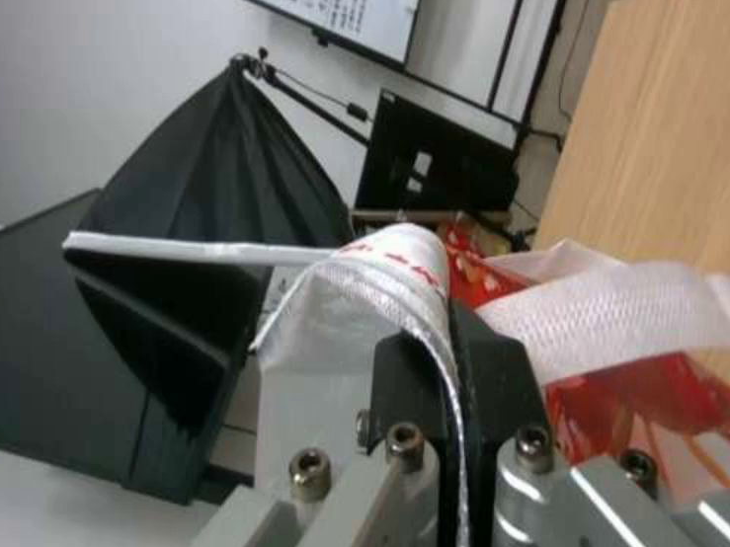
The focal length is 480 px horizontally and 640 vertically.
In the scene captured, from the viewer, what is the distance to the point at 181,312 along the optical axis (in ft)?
3.511

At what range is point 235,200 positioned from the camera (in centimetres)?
115.9

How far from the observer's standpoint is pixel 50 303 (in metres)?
0.933

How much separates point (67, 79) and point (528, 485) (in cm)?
283.7

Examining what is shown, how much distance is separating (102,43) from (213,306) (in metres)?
1.753

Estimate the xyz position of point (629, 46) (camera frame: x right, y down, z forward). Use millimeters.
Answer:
(313, -201, 551)

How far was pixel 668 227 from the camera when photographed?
1.376ft

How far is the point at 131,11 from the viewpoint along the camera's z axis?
7.708ft

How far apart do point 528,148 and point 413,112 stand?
66.6 cm

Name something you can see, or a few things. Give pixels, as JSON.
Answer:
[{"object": "white strap", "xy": [617, 317]}]

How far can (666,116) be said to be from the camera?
45.6 centimetres

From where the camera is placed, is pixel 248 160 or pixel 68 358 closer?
pixel 68 358

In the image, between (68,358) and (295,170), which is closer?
(68,358)

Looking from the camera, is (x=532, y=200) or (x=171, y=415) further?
(x=532, y=200)

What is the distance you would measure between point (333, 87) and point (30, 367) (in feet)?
6.284

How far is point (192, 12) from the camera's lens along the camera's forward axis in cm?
235.8

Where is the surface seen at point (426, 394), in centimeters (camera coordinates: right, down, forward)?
(1.4, 2.0, 10.5)

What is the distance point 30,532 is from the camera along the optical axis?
0.799 m
